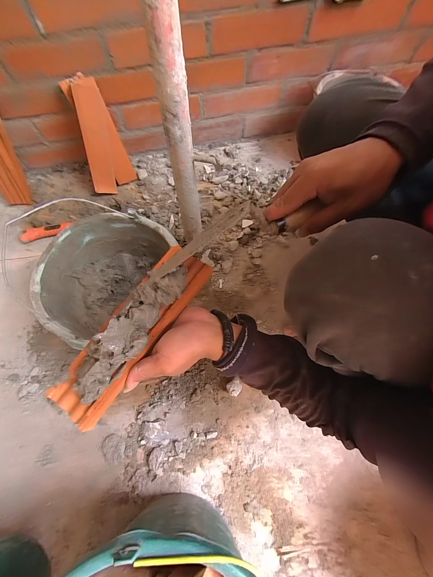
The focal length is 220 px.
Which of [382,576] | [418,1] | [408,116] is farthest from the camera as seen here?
[418,1]

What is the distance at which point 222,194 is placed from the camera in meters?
0.69

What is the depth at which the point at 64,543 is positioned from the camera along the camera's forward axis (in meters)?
0.36

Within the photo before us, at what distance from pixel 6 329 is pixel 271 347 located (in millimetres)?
651

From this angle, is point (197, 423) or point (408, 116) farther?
point (197, 423)

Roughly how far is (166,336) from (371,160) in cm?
26.3

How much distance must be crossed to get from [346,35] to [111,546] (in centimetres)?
108.1

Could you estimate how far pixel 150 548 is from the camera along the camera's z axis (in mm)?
207

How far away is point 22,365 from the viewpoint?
1.619 feet

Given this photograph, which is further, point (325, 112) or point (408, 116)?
point (325, 112)

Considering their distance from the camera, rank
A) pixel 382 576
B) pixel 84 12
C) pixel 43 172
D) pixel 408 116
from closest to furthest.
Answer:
pixel 408 116
pixel 382 576
pixel 84 12
pixel 43 172

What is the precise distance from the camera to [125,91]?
63.6 centimetres

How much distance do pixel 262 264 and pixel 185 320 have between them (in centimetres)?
38.8

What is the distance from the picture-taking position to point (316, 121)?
394mm

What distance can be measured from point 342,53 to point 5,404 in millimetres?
1205

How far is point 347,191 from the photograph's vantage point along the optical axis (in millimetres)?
234

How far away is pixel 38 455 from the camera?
16.62 inches

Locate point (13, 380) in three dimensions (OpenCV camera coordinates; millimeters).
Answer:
(-470, 219, 479)

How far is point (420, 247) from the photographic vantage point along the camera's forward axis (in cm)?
16.2

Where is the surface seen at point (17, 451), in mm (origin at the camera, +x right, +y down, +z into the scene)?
(-422, 352, 425)

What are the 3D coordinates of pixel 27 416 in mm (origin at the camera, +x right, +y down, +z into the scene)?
(-420, 291, 454)

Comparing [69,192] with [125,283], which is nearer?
[125,283]

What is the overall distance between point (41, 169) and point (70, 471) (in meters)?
0.90
